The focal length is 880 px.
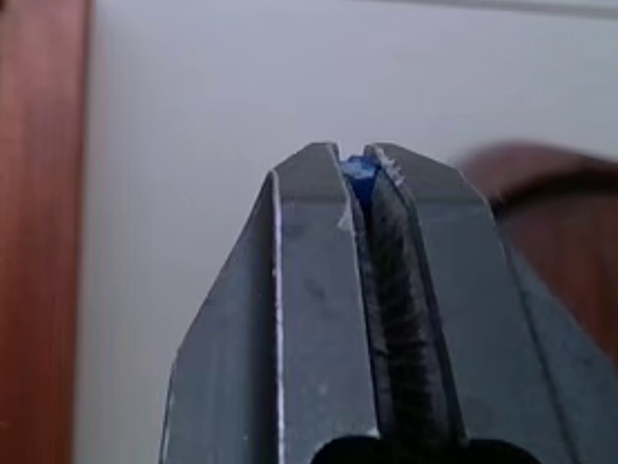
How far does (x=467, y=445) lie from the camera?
0.06 meters

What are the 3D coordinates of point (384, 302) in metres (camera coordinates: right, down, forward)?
(0.006, 0.006, 0.075)

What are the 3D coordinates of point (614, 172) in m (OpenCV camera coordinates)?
(0.066, -0.013, 0.198)

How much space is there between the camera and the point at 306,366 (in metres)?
0.07

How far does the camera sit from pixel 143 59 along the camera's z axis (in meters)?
0.21

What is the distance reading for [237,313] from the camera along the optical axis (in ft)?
0.24

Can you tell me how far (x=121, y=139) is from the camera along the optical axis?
0.19m

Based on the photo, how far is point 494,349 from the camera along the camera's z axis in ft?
0.22

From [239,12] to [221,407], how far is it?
16.8cm

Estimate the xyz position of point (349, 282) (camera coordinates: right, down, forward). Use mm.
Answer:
(3, 4, 72)

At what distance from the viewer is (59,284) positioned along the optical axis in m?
0.17

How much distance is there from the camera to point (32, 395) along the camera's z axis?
6.19 inches

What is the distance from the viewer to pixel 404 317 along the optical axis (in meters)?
0.07

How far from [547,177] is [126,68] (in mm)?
99

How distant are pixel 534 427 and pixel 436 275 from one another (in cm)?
1.4
